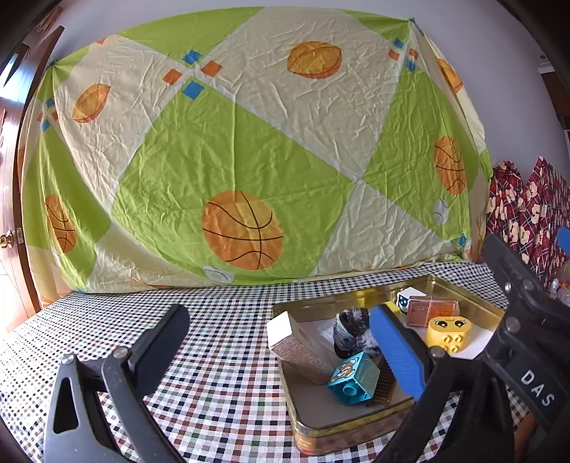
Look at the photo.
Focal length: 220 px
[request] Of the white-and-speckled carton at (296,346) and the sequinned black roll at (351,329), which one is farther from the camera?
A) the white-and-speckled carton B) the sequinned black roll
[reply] B)
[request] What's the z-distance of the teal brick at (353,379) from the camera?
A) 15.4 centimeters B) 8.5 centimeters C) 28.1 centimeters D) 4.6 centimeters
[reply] A)
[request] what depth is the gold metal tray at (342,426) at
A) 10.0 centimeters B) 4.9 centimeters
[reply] A)
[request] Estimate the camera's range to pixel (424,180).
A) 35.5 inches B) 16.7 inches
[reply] B)
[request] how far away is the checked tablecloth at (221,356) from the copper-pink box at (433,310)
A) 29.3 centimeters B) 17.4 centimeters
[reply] A)
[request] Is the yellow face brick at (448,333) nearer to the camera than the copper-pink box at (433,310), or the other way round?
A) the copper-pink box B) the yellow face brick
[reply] B)
